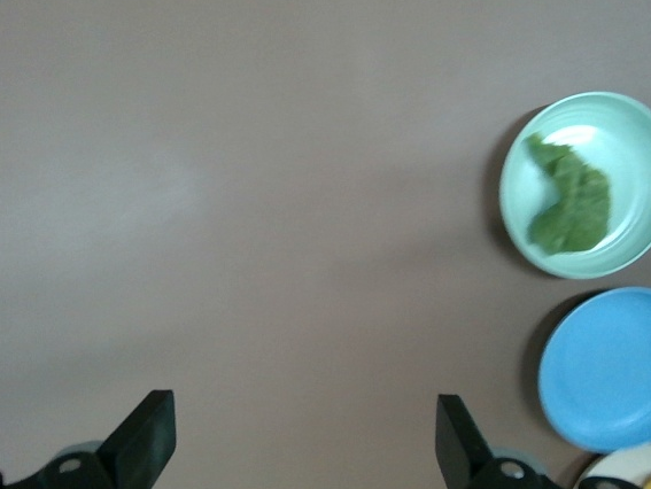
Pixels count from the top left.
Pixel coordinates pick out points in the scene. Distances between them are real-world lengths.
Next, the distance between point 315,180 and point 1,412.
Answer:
About 0.43 metres.
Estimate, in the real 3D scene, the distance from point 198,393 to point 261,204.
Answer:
About 0.22 metres.
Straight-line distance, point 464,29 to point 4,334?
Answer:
About 0.59 metres.
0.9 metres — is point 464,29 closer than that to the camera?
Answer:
Yep.
